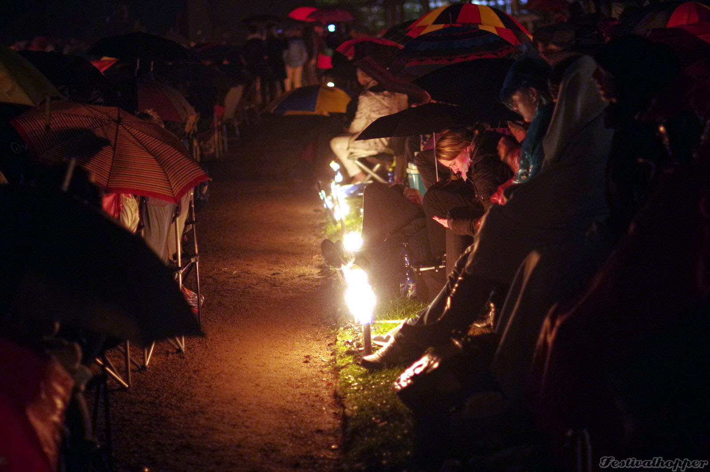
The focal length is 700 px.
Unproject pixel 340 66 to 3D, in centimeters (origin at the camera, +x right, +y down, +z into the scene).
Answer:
(-28, -319, 1317)

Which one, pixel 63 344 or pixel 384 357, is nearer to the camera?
pixel 63 344

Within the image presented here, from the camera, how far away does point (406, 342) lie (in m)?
4.84

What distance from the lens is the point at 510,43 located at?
330 inches

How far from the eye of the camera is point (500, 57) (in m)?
6.89

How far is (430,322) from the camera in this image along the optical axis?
4.65 m

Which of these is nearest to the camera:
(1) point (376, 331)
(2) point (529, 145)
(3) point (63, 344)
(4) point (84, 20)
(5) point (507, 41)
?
(3) point (63, 344)

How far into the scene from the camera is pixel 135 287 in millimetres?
2816

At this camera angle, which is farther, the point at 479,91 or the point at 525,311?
the point at 479,91

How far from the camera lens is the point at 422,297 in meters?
6.34

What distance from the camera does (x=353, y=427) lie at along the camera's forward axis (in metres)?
4.35

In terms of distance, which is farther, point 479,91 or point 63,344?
point 479,91

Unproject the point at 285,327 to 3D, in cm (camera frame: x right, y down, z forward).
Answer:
(-62, 82, 624)

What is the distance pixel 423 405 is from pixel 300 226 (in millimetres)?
6266

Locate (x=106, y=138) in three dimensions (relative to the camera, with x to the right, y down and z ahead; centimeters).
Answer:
(-168, -66, 472)

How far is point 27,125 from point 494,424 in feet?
11.6

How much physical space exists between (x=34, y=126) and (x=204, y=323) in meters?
2.42

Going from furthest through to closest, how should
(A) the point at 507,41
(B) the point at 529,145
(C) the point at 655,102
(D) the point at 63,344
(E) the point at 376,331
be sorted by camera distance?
(A) the point at 507,41 → (E) the point at 376,331 → (B) the point at 529,145 → (C) the point at 655,102 → (D) the point at 63,344

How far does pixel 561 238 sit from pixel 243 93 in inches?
613

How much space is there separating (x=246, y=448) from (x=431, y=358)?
122 cm

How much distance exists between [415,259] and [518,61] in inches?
84.8

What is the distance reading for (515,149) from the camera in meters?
5.13

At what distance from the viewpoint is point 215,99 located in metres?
14.4
